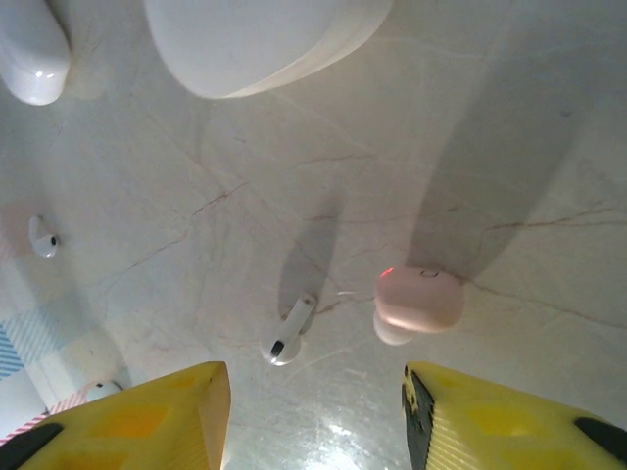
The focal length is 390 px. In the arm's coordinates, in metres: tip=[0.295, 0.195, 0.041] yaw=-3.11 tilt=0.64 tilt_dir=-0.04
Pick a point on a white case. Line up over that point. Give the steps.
White case: at (257, 40)
Where the gripper would land: (376, 319)
Error right in the picture ≈ -0.016 m
Error up in the picture ≈ 0.075 m
Picture right, in the arm's axes = (cos(yaw), sin(yaw)) = (cos(-3.11), sin(-3.11)) = (-1.000, -0.032)
Picture up, in the arm's axes = (-sin(yaw), cos(yaw)) = (0.032, -1.000)
Move = error right × picture right + error up × picture up = -0.016 × (-1.000, -0.032) + 0.075 × (0.032, -1.000) = (0.018, -0.074) m
Goal = tip + move = (0.295, 0.195) + (0.018, -0.074) = (0.313, 0.121) m
Length of the move = √(0.018² + (-0.074)²) = 0.076 m
Already lined up (within 0.02 m)? 0.076 ≥ 0.02, so no
